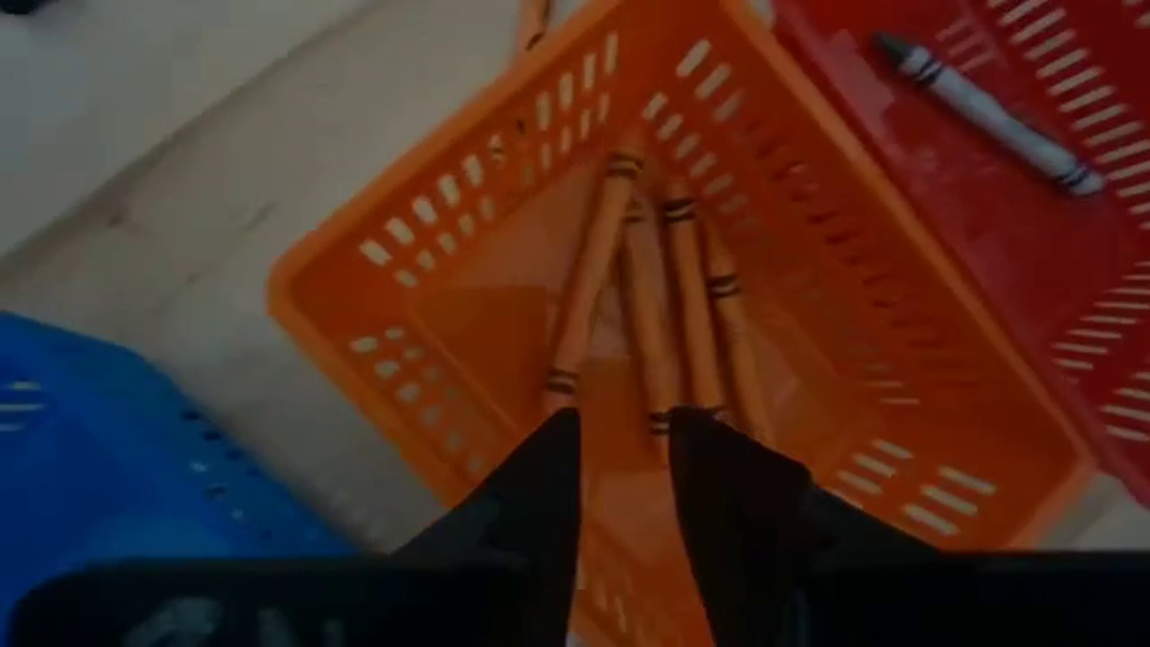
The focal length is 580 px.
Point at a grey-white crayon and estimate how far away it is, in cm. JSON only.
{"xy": [911, 56], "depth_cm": 17.8}
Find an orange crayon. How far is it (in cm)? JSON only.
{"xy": [624, 162], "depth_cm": 16.4}
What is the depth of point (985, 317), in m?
0.128
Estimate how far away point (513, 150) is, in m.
0.137
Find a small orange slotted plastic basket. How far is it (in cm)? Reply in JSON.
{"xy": [931, 432], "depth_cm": 16.5}
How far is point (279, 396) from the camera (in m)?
0.168
